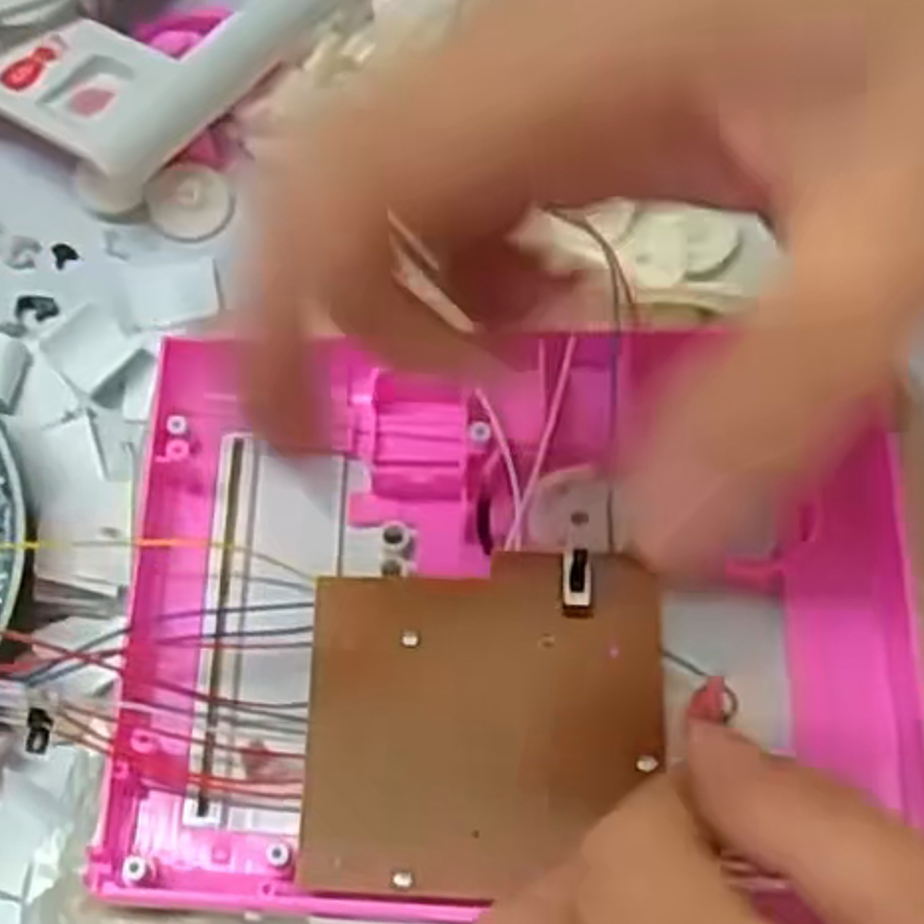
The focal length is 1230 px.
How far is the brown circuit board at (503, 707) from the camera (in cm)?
25.3
